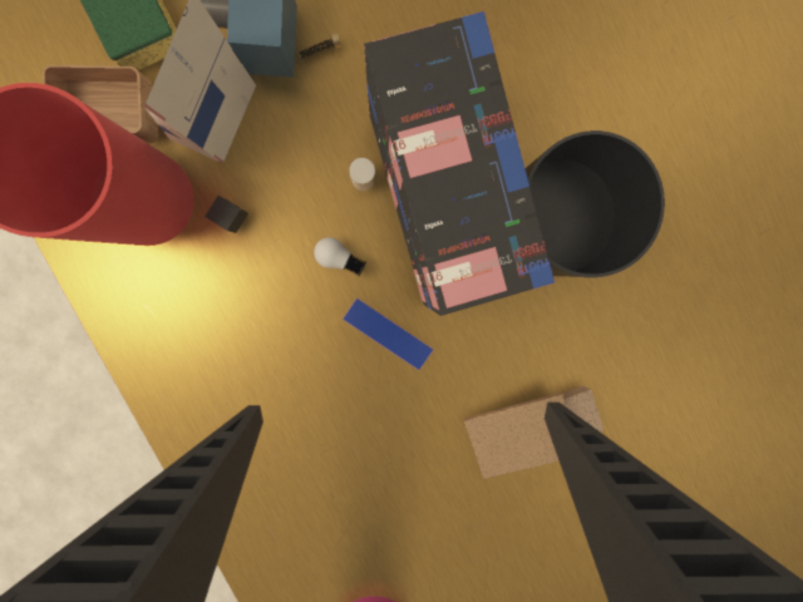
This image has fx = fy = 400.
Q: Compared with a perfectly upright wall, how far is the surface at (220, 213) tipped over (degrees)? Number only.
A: 90
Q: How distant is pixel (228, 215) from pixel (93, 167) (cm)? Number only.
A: 13.2
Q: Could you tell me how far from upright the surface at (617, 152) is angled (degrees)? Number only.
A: 1
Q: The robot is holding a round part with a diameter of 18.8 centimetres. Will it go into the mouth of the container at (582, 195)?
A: No
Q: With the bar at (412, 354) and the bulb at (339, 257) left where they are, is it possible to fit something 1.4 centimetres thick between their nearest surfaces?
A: Yes
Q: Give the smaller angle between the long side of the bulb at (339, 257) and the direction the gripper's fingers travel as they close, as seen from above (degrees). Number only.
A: 27
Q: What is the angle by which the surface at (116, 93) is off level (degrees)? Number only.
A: 0
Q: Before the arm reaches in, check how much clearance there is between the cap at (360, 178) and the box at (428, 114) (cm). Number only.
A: 1.1
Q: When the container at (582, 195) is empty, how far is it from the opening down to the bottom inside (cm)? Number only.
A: 6.6
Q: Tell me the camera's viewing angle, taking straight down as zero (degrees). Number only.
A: 4
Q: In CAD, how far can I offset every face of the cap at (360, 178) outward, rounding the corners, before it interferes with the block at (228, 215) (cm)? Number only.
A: 10.6
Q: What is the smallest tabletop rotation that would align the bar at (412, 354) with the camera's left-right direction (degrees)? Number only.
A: 34
